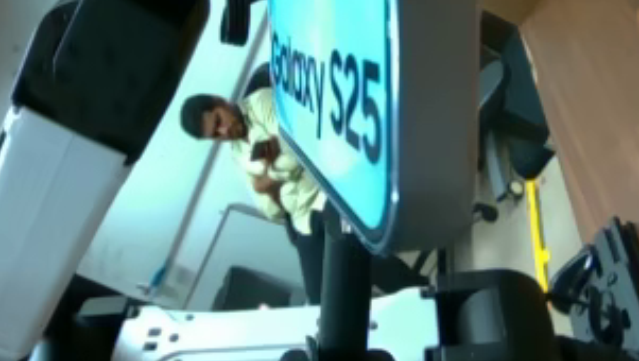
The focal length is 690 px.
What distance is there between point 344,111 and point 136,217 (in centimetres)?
309.4

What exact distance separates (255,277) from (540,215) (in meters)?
1.520

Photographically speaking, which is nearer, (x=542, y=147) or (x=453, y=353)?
(x=453, y=353)

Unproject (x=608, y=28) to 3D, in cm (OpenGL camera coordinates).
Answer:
(27.8, 14.6, -64.3)

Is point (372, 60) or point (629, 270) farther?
point (629, 270)

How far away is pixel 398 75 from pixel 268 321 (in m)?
0.379

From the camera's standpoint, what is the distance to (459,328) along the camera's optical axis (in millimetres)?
397

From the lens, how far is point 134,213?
3035 millimetres

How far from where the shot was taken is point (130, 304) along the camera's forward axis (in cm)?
43.4

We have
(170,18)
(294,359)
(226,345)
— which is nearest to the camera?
(294,359)

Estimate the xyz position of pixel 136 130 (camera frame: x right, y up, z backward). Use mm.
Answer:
(-74, 21, -282)

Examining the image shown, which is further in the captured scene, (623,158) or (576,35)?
(576,35)

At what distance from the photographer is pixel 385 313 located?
406mm

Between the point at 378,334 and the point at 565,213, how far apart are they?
1586 mm

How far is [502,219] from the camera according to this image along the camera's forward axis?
7.509 feet

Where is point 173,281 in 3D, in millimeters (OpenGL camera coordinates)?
(-668, -458, -3224)

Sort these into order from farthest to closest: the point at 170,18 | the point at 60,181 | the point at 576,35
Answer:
1. the point at 576,35
2. the point at 60,181
3. the point at 170,18

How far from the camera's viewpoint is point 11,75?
255.1 centimetres

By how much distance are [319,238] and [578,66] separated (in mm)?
1841

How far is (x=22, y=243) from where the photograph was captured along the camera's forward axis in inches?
12.93

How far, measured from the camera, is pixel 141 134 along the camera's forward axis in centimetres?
28.4

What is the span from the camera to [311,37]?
0.250 feet

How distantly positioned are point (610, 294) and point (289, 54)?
0.456m
